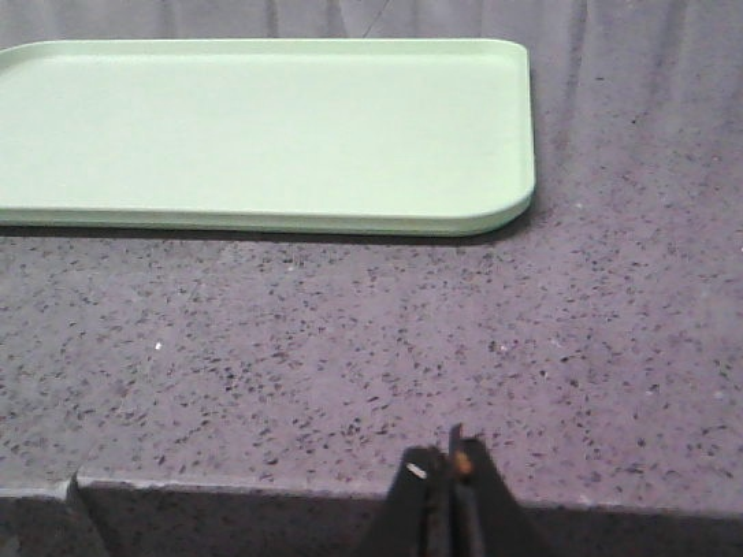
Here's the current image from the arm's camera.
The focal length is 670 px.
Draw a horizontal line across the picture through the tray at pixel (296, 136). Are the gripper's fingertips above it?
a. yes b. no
b.

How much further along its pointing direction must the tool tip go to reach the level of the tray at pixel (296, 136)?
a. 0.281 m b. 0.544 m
a.

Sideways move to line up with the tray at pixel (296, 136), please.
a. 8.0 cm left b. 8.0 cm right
a.

